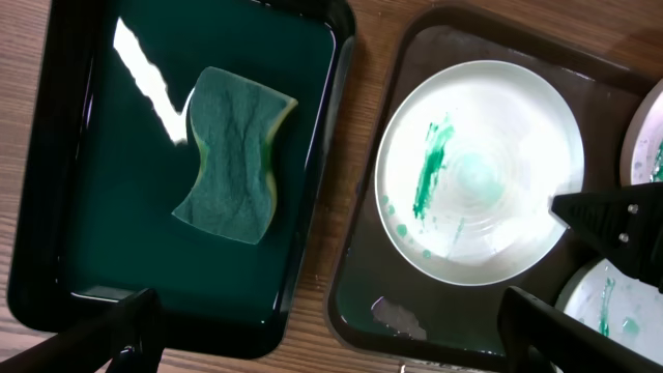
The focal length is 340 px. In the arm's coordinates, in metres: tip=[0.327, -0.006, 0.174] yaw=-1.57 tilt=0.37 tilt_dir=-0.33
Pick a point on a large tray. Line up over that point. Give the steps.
Large tray: at (105, 247)
Where the gripper would land: (303, 208)
Error right in the picture ≈ -0.154 m
Error up in the picture ≈ -0.032 m
Picture right, in the arm's axes = (cos(yaw), sin(yaw)) = (cos(-1.57), sin(-1.57)) = (0.001, -1.000)
Picture up, in the arm's axes = (-sin(yaw), cos(yaw)) = (1.000, 0.001)
Move = error right · picture right + error up · picture up = -0.154 · (0.001, -1.000) + (-0.032) · (1.000, 0.001) = (-0.032, 0.154) m
Goal = tip + move = (0.327, -0.006) + (-0.032, 0.154) = (0.295, 0.148) m
Length of the move = √((-0.032)² + 0.154²) = 0.157 m
Already lined up (within 0.02 m)? 0.157 ≥ 0.02, so no
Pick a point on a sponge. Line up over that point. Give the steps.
Sponge: at (238, 109)
Where the gripper would land: (303, 208)
Error right in the picture ≈ -0.046 m
Error up in the picture ≈ 0.073 m
Picture right, in the arm's axes = (cos(yaw), sin(yaw)) = (cos(-1.57), sin(-1.57)) = (0.001, -1.000)
Picture up, in the arm's axes = (-sin(yaw), cos(yaw)) = (1.000, 0.001)
Move = error right · picture right + error up · picture up = -0.046 · (0.001, -1.000) + 0.073 · (1.000, 0.001) = (0.073, 0.046) m
Goal = tip + move = (0.327, -0.006) + (0.073, 0.046) = (0.400, 0.040) m
Length of the move = √(0.073² + 0.046²) = 0.086 m
Already lined up (within 0.02 m)? 0.086 ≥ 0.02, so no
